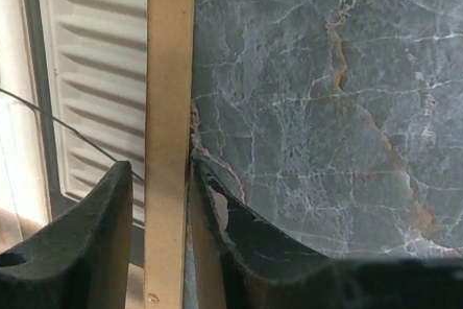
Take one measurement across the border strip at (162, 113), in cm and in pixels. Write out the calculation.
Physical span ≈ 1.4 cm
Opposite edges: (146, 113), (190, 114)
Span in the image = sqrt((190 - 146)^2 + (114 - 113)^2) = 44 px
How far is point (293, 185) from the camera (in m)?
0.137
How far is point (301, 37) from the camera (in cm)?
11.6
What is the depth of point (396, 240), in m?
0.130
